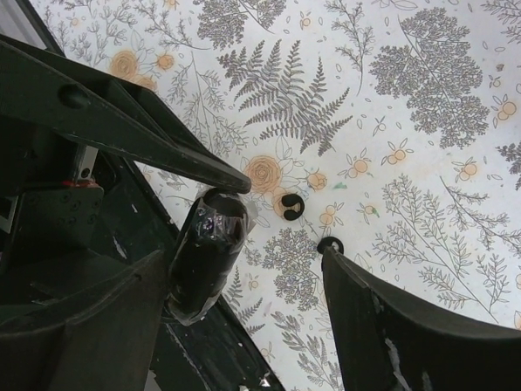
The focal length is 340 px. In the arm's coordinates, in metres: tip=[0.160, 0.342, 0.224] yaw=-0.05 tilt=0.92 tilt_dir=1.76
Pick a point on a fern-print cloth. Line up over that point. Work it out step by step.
Fern-print cloth: at (379, 109)
Going straight down, the gripper lands at: (244, 257)
Offset right in the image ≈ 0.068 m
Offset up in the image ≈ 0.122 m
Image right, in the arm's axes = (cos(yaw), sin(yaw)) = (cos(-0.05), sin(-0.05)) = (0.999, -0.050)
Image up, in the arm's axes = (-sin(yaw), cos(yaw)) = (0.050, 0.999)
Move = offset right × image right + offset up × image up = 0.068 × (0.999, -0.050) + 0.122 × (0.050, 0.999) = (0.074, 0.118) m
New position = tip + move = (0.160, 0.342) + (0.074, 0.118) = (0.234, 0.460) m
Length of the move = √(0.074² + 0.118²) = 0.139 m
Already lined up (within 0.02 m)? 0.139 ≥ 0.02, so no
